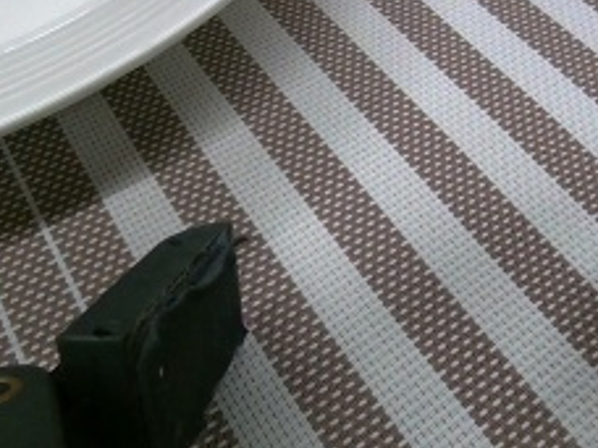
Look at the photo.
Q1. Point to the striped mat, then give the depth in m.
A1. (473, 218), 0.11 metres

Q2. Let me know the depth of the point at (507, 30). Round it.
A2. 0.14 metres

